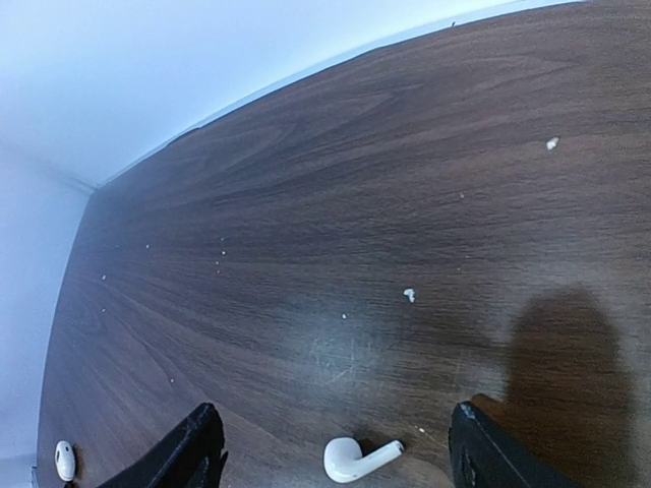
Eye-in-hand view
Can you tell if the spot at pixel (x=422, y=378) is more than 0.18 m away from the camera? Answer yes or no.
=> no
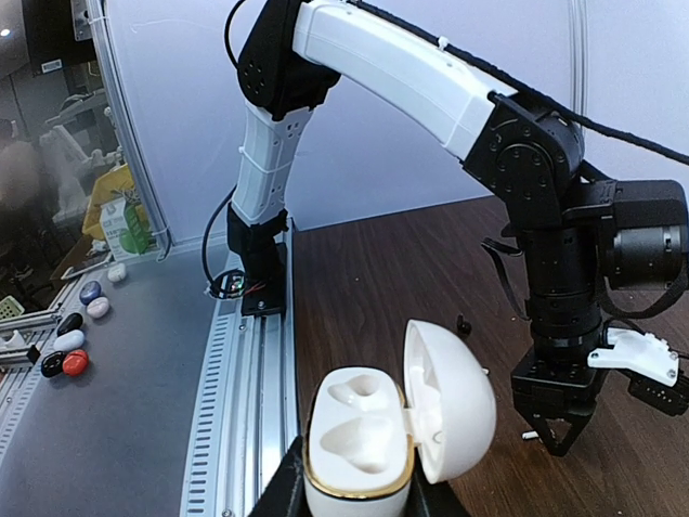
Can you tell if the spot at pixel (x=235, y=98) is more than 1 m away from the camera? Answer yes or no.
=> no
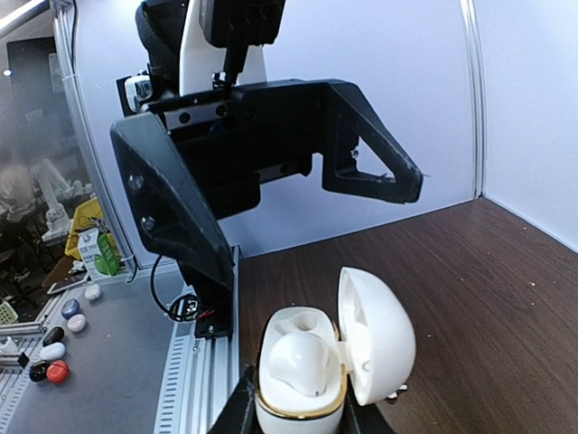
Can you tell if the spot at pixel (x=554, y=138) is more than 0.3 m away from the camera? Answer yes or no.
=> yes
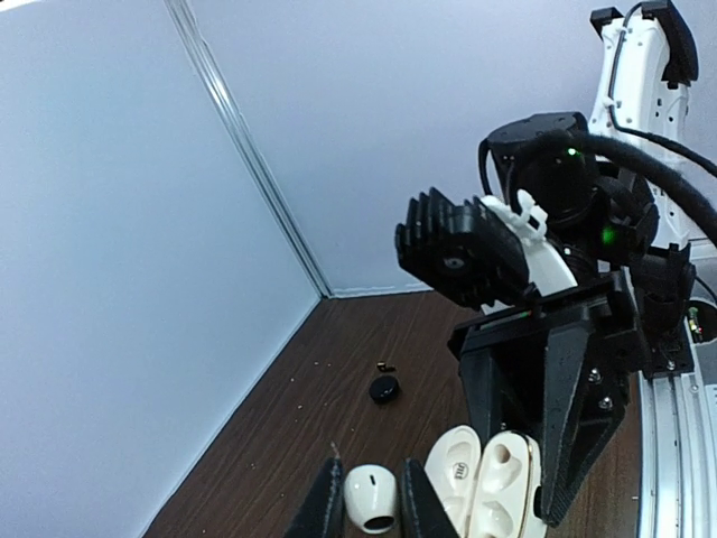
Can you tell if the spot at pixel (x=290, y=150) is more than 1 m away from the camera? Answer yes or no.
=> no
